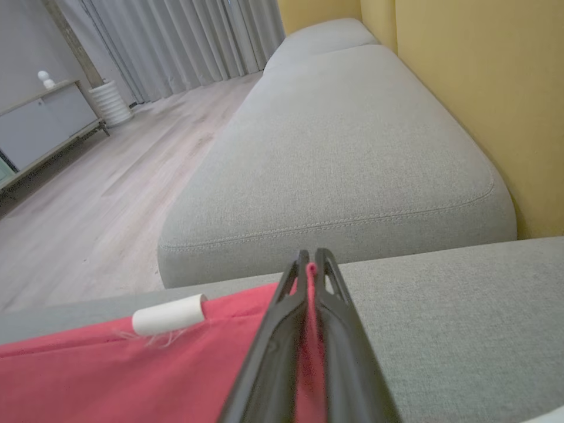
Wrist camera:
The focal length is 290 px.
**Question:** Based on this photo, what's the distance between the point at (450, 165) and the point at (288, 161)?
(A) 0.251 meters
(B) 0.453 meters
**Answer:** A

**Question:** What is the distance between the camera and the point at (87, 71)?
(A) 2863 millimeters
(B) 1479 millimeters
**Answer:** A

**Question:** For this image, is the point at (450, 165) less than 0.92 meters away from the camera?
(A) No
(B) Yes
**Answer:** B

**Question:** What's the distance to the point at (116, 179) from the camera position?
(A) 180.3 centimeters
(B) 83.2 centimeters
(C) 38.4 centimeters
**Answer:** A

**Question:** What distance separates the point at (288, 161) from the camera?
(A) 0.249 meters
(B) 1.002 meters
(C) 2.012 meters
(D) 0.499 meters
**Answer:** D

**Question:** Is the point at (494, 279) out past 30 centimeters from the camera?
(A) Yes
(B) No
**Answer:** B

